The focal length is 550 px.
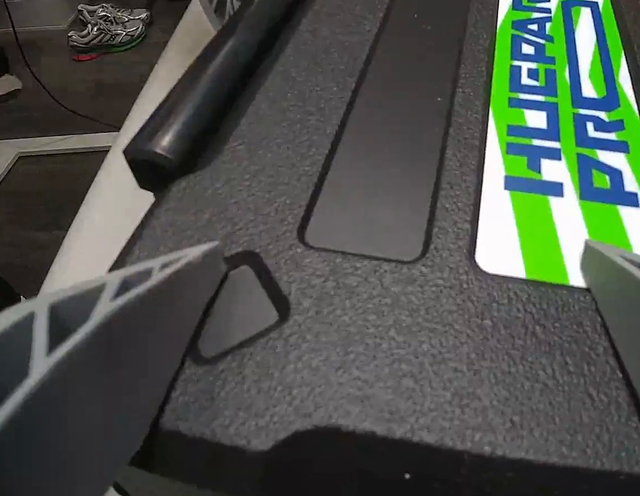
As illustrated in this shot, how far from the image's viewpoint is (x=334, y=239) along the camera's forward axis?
4.69 inches

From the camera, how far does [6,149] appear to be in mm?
1685

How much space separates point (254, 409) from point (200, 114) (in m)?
0.079

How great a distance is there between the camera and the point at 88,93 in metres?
1.854

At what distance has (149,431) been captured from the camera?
9.8cm

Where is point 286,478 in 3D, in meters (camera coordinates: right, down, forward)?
(-0.006, 0.037, 0.093)

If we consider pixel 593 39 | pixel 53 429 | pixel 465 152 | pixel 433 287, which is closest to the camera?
pixel 53 429

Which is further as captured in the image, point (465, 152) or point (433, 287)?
point (465, 152)

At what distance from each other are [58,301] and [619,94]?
0.476 feet

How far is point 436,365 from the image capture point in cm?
10.0

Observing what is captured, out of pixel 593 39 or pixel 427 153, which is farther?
pixel 593 39

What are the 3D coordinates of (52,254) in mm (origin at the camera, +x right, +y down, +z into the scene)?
(-678, 26, 1434)

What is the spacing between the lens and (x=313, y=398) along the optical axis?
99mm

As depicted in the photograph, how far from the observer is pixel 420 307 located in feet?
0.351

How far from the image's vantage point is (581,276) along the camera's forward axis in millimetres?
107

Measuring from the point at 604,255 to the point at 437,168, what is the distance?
0.046m

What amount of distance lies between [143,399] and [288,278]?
36 mm
